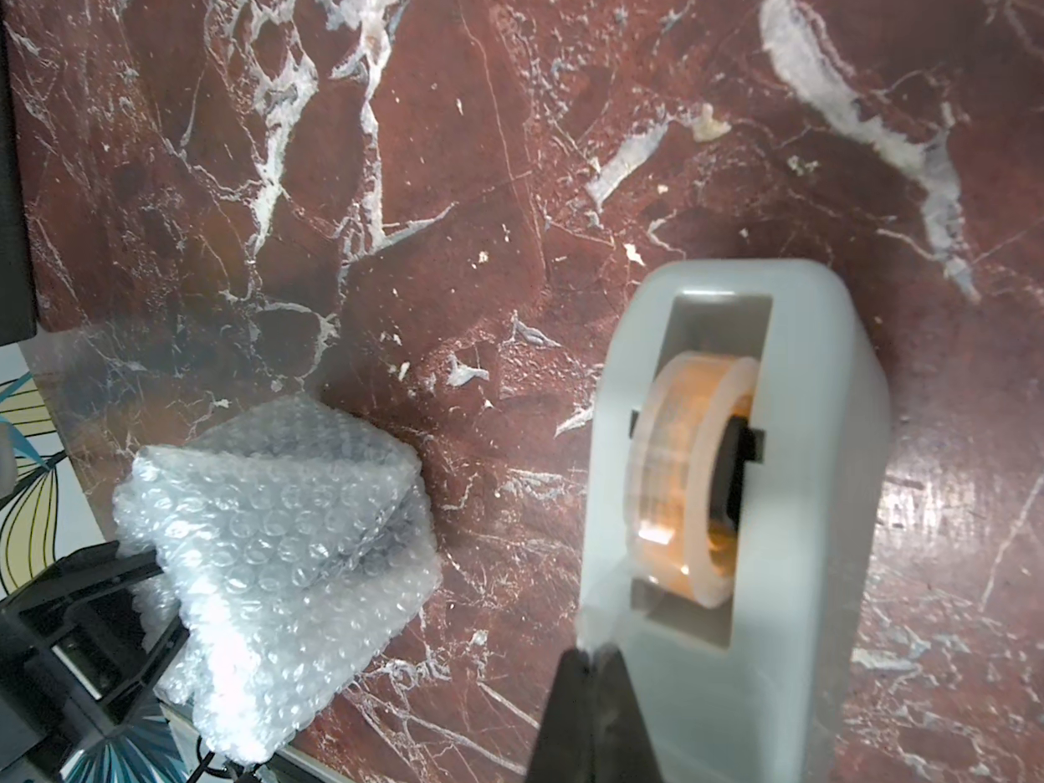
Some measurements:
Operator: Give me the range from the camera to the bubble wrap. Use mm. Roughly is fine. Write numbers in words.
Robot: Two hundred twenty-two millimetres
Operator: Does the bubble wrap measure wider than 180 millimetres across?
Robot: No
